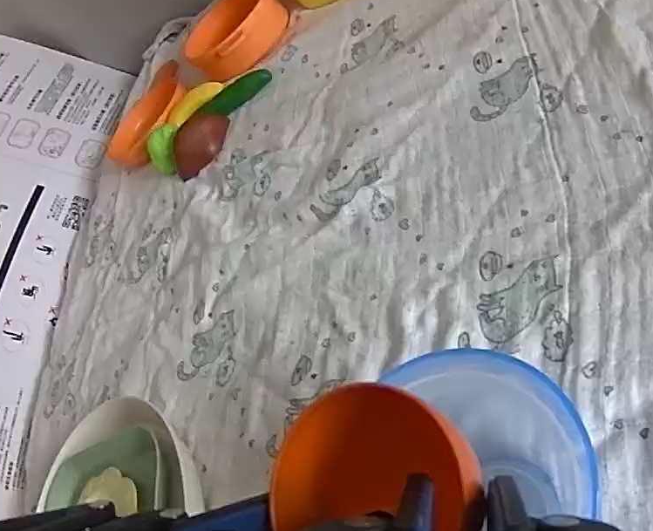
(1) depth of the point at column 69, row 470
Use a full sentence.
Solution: The point at column 69, row 470 is at a depth of 15.8in.
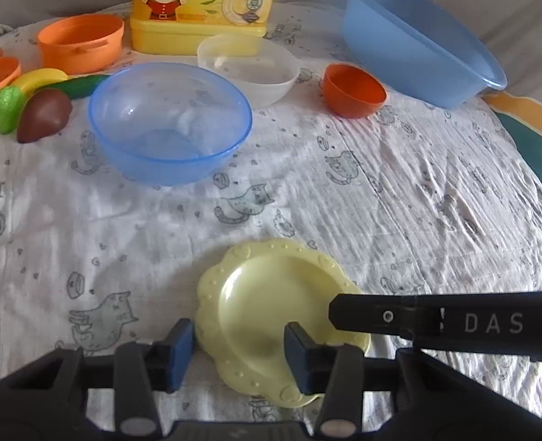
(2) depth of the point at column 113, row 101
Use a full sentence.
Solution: The point at column 113, row 101 is at a depth of 7.9in.
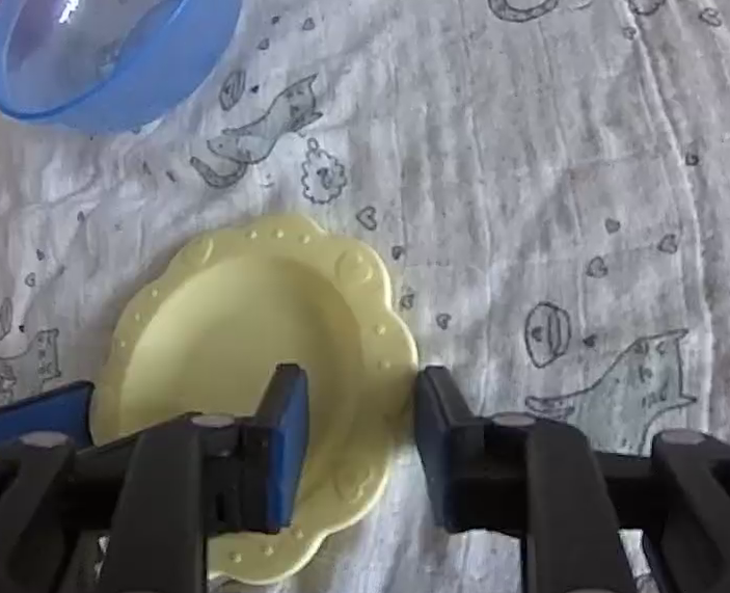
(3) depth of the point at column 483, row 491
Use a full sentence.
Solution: The point at column 483, row 491 is at a depth of 4.0in.
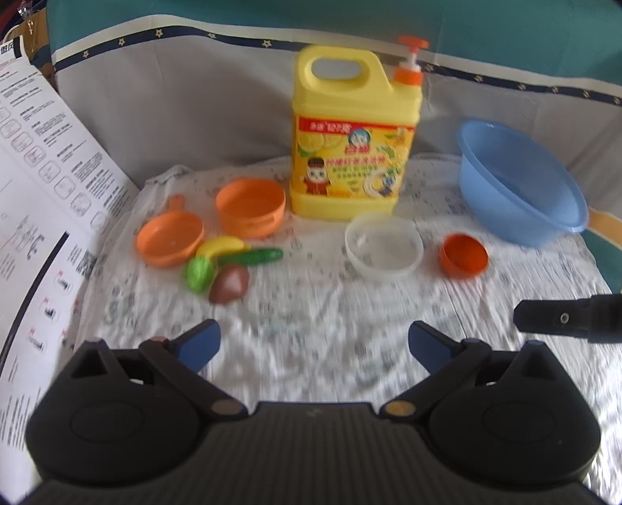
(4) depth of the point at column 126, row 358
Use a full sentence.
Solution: The point at column 126, row 358 is at a depth of 3.2in.
